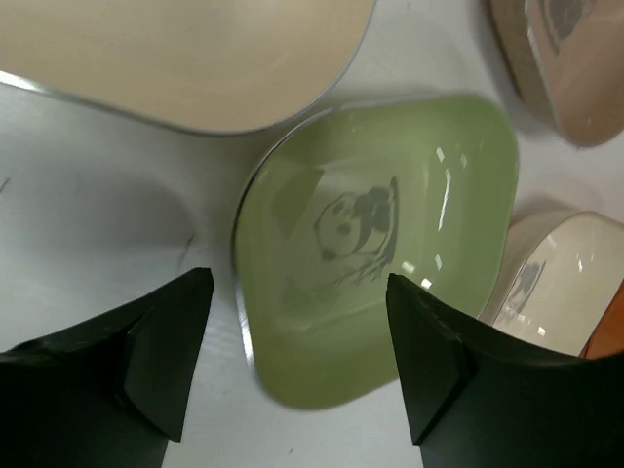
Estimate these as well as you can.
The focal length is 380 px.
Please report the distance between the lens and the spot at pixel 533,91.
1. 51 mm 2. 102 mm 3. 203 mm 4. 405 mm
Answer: 3.
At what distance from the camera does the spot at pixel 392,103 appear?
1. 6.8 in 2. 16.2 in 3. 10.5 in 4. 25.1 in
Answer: 1.
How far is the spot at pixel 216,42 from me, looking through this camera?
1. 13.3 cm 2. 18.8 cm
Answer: 1.
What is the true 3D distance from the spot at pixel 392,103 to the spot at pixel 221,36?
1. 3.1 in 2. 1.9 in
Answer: 1.
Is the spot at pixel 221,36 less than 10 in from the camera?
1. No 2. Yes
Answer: 2.
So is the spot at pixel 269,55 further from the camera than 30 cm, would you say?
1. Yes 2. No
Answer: 2.
